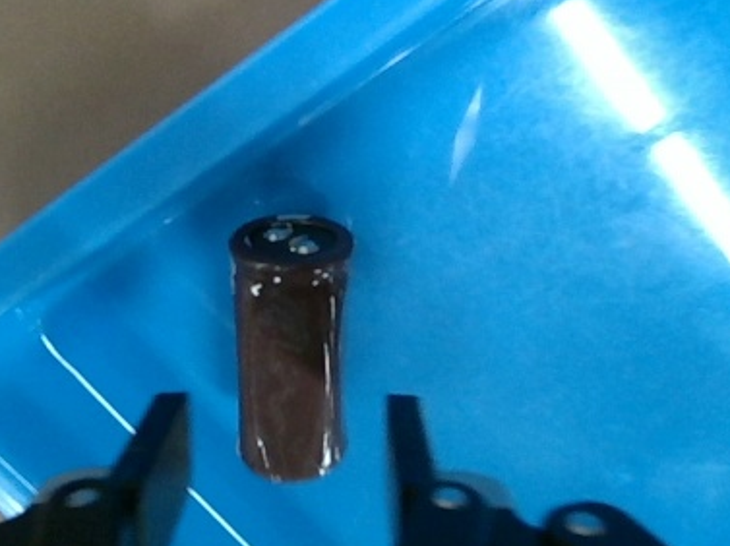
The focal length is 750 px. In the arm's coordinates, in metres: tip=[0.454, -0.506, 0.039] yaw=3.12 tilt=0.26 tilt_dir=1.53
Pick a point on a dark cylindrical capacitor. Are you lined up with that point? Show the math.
Dark cylindrical capacitor: at (289, 258)
Going straight down, the gripper lands at: (286, 442)
Offset right in the image ≈ 0.002 m
Offset up in the image ≈ 0.045 m
Image right, in the arm's axes = (cos(yaw), sin(yaw)) = (cos(3.12), sin(3.12)) = (-1.000, 0.022)
Image up, in the arm's axes = (-sin(yaw), cos(yaw)) = (-0.022, -1.000)
Move = offset right × image right + offset up × image up = 0.002 × (-1.000, 0.022) + 0.045 × (-0.022, -1.000) = (-0.003, -0.045) m
Goal = tip + move = (0.454, -0.506) + (-0.003, -0.045) = (0.451, -0.551) m
Distance to move = √((-0.003)² + (-0.045)²) = 0.045 m
Lined up (within 0.02 m)? 0.045 ≥ 0.02, so no
